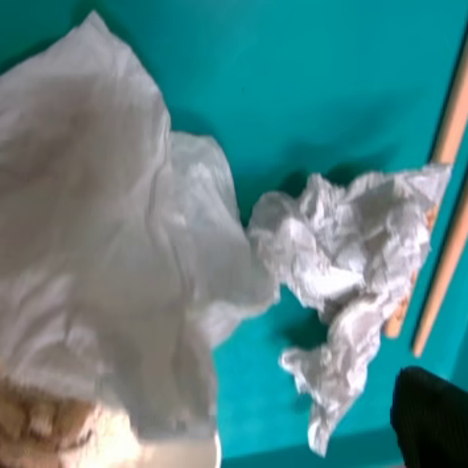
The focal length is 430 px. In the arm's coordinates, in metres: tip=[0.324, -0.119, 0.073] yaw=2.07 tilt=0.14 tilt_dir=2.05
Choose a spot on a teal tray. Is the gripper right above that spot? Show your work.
Teal tray: pixel (304, 76)
Going straight down, the gripper lands at: (161, 231)
Error right in the picture ≈ 0.049 m
Error up in the picture ≈ 0.056 m
Picture right, in the arm's axes = (cos(yaw), sin(yaw)) = (cos(2.07), sin(2.07)) = (-0.479, 0.878)
Picture up, in the arm's axes = (-sin(yaw), cos(yaw)) = (-0.878, -0.479)
Move = error right × picture right + error up × picture up = 0.049 × (-0.479, 0.878) + 0.056 × (-0.878, -0.479) = (-0.073, 0.016) m
New position = tip + move = (0.324, -0.119) + (-0.073, 0.016) = (0.251, -0.103) m
Length of the move = √((-0.073)² + 0.016²) = 0.075 m
Lined up (within 0.02 m)? 0.075 ≥ 0.02, so no
